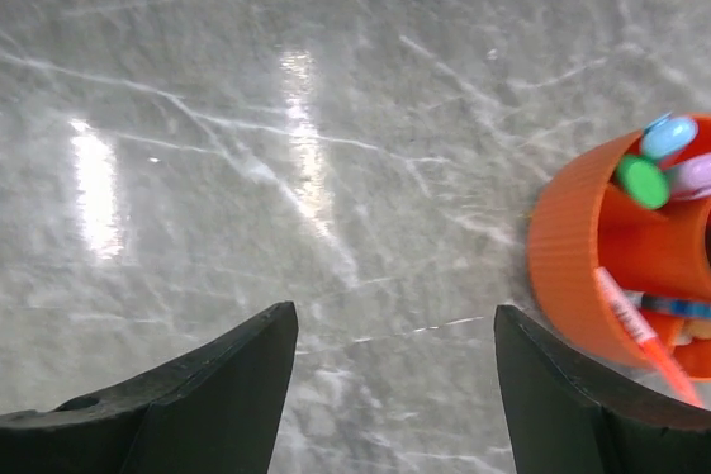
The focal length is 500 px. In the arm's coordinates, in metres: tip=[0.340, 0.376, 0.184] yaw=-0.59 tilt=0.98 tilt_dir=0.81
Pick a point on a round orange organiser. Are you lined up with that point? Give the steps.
Round orange organiser: at (587, 224)
Spot straight below the gripper: (337, 305)
Error right in the image: about 0.119 m
Error up in the image: about 0.043 m
Image right, in the arm's axes = (cos(yaw), sin(yaw)) = (cos(-0.59), sin(-0.59)) = (0.831, -0.556)
Image up, in the arm's axes = (-sin(yaw), cos(yaw)) = (0.556, 0.831)
Move = error right * image right + error up * image up = 0.119 * (0.831, -0.556) + 0.043 * (0.556, 0.831) = (0.123, -0.030) m
Goal = tip + move = (0.340, 0.376) + (0.123, -0.030) = (0.463, 0.346) m
Length of the move = sqrt(0.123^2 + (-0.030)^2) = 0.127 m
Lined up (within 0.02 m)? 0.127 >= 0.02, so no
